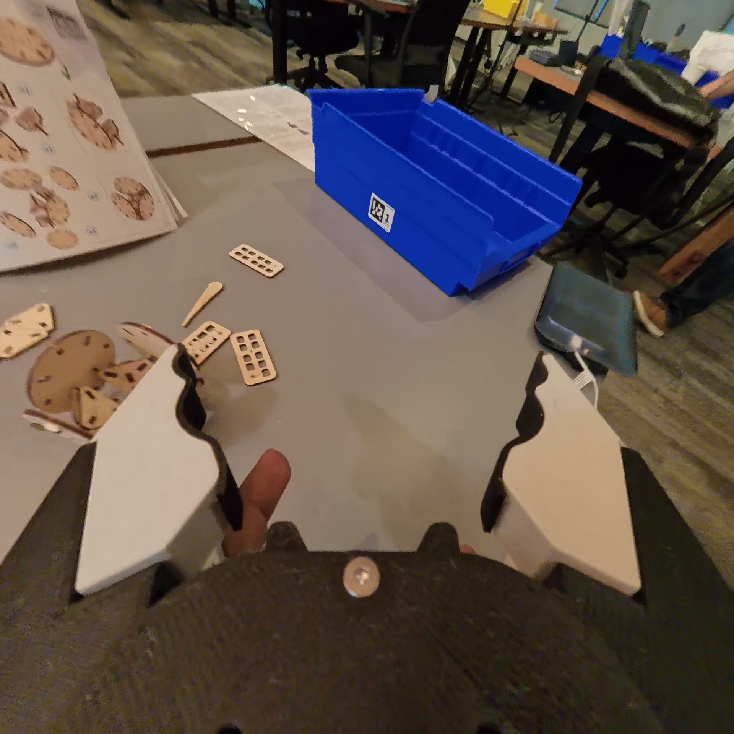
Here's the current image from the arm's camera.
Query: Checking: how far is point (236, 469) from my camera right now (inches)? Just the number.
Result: 8.2
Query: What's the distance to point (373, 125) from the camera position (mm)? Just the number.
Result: 444
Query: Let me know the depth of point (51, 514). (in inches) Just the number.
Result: 2.5
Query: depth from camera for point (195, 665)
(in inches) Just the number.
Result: 1.6
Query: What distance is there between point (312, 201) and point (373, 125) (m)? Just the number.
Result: 0.152
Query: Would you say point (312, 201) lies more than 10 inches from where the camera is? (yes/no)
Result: yes
